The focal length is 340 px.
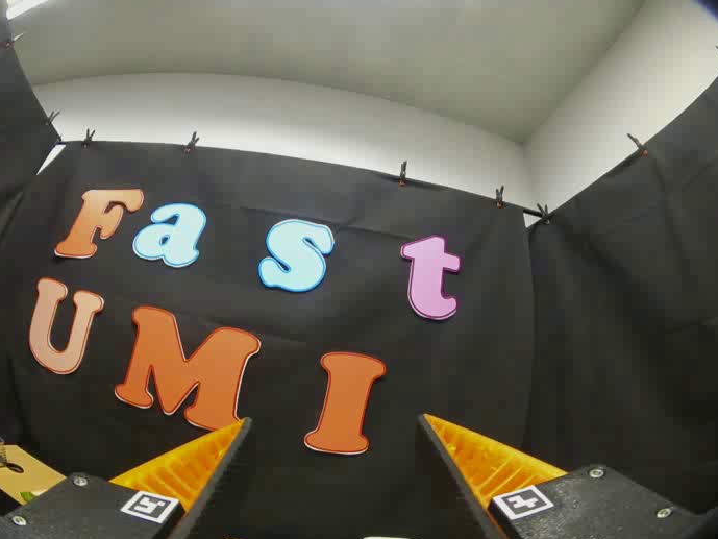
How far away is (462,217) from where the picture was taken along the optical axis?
97.4 centimetres

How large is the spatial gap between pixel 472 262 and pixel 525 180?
1.600 meters

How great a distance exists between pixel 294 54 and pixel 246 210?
1727 millimetres

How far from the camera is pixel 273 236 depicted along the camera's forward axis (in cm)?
81.9

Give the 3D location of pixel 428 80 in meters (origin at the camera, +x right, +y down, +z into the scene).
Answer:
(0.488, -1.419, 1.927)

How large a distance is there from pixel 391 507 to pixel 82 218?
120.1 cm

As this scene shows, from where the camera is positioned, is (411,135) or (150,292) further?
(411,135)

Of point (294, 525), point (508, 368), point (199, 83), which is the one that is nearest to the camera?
point (294, 525)

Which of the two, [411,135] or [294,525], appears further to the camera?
[411,135]

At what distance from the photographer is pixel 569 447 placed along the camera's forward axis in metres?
0.632

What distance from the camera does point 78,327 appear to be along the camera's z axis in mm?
629

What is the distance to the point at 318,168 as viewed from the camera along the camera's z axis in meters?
0.938

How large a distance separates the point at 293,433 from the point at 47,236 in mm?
960

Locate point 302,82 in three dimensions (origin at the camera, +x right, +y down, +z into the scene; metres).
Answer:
(-0.346, -1.476, 2.033)

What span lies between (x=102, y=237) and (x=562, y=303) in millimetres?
1312

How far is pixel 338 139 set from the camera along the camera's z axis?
1.848 meters

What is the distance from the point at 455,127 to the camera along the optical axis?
214.5 centimetres

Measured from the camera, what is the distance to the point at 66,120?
1.495 metres

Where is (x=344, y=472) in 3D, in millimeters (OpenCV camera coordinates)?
(-21, 496, 622)

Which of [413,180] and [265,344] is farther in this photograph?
[413,180]

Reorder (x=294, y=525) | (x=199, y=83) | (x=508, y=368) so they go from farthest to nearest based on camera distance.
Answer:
(x=199, y=83) → (x=508, y=368) → (x=294, y=525)

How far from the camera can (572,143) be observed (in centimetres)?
171.6

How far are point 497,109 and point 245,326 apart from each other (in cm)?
230.4
